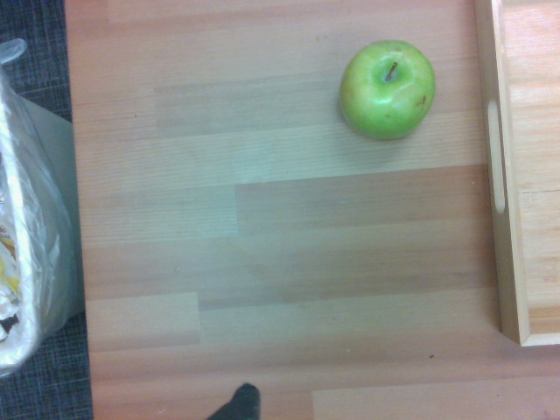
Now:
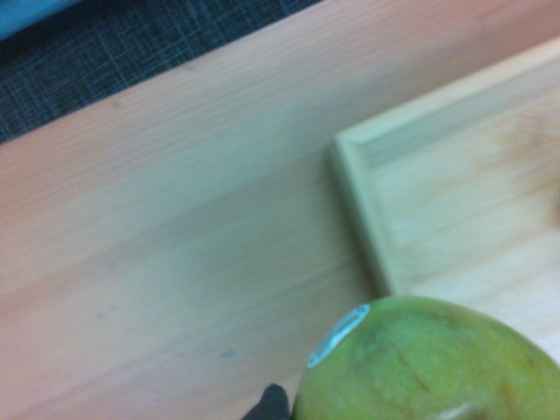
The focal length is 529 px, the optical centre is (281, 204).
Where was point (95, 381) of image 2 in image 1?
[299, 77]
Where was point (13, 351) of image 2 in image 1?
[263, 44]
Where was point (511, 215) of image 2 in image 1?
out of view
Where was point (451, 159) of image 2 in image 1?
[544, 26]
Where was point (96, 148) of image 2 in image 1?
out of view
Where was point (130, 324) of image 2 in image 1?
[329, 53]
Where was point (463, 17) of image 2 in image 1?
out of view
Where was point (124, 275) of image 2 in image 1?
[335, 26]
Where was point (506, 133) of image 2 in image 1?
out of view
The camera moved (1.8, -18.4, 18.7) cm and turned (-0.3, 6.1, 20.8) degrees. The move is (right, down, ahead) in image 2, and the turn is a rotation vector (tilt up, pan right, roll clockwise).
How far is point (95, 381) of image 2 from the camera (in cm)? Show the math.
Match in image 1: (299, 77)
Lens distortion: small
Corrected for the turn = (299, 77) rotated by (0.3, -6.1, -20.8) degrees = (197, 85)
Disparity in y = 85 - 381 = -296 px
Pixels from centre = 85 - 204 = -119 px
Depth = (focal length * move down - pixels from centre * move ahead) / disparity = (529 * (-18.4) - (-119) * 18.7) / (-296) = (-9733.6 - (-2225.3)) / (-296) = -7508.3 / (-296) = 25.4 cm
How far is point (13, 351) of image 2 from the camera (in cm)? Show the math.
Match in image 1: (263, 44)
Lens distortion: small
Corrected for the turn = (263, 44) rotated by (0.3, -6.1, -20.8) degrees = (150, 66)
Disparity in y = 66 - 351 = -285 px
Pixels from centre = 66 - 204 = -138 px
Depth = (focal length * move down - pixels from centre * move ahead) / disparity = (529 * (-18.4) - (-138) * 18.7) / (-285) = (-9733.6 - (-2580.6)) / (-285) = -7153 / (-285) = 25.1 cm
